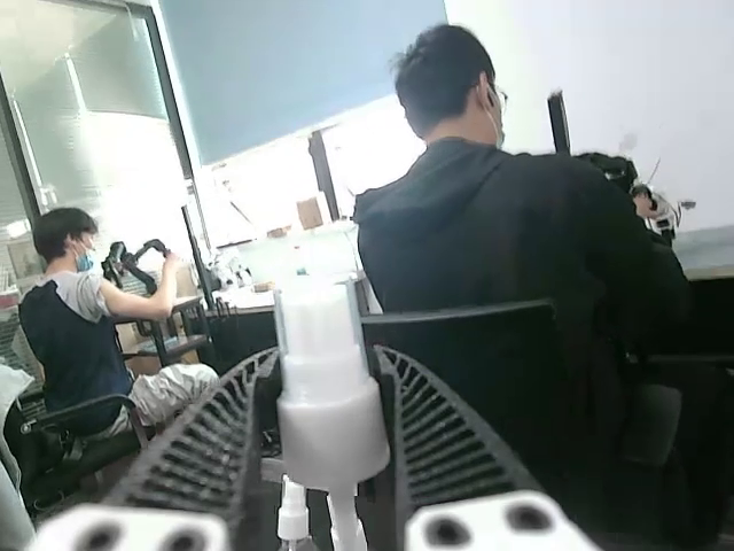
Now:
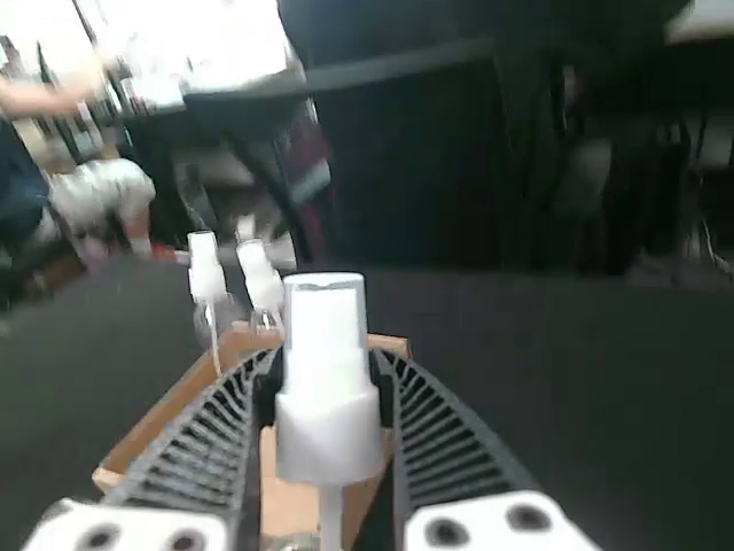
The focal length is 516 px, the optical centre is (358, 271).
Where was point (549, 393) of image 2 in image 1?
out of view
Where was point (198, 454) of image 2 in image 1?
on the gripper
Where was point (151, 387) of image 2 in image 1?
out of view
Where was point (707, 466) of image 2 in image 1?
out of view
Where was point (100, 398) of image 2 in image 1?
out of view
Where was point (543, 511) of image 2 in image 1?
on the gripper
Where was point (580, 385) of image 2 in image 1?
out of view
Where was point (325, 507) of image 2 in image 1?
moved
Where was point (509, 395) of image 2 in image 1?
out of view
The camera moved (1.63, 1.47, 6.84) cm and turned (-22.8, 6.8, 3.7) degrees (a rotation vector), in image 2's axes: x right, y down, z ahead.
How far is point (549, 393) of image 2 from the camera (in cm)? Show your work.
Same point in image 1: out of view, so can't triangulate
Depth by eye ≈ 34.0 cm
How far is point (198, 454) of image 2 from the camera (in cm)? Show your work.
Same point in image 1: it moves with the camera, so can't triangulate
Depth by eye ≈ 9.2 cm
